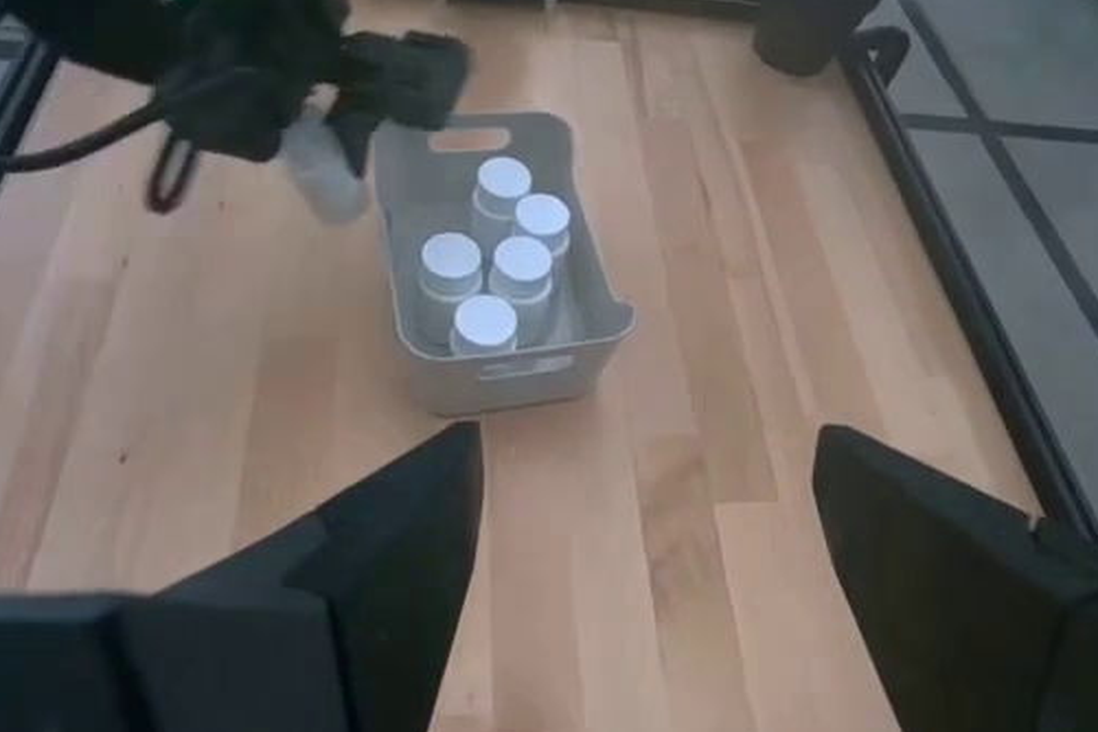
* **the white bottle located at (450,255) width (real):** 4 cm
